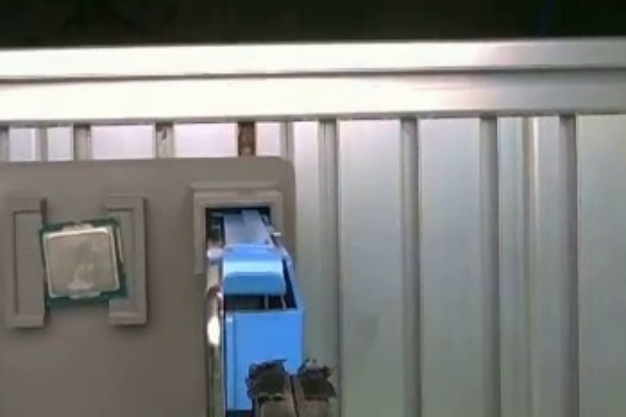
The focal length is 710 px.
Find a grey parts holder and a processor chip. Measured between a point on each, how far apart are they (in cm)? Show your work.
Grey parts holder: at (0, 389), depth ≈ 33.2 cm
Processor chip: at (81, 251), depth ≈ 32.0 cm
Gap in the image plane ≈ 7.9 cm
Depth gap = 33.2 - 32.0 = 1.2 cm
Total distance = √(gap in the image plane² + depth gap²) = √(7.9² + 1.2²) = 8.0 cm
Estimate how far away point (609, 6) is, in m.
1.18
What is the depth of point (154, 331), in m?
0.33
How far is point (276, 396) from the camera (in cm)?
15.0
